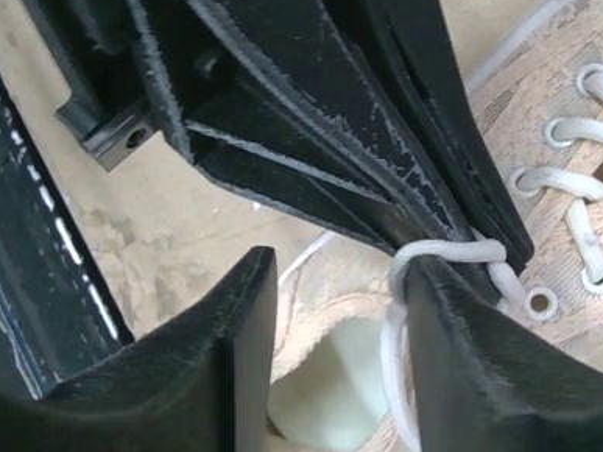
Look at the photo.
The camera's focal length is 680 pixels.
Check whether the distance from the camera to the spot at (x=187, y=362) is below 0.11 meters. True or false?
True.
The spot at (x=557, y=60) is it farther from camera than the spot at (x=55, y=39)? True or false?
True.
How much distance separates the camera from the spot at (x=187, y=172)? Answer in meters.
It's roughly 0.300 meters from the lens.
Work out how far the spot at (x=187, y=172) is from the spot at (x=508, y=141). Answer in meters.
Best guess: 0.163 meters.
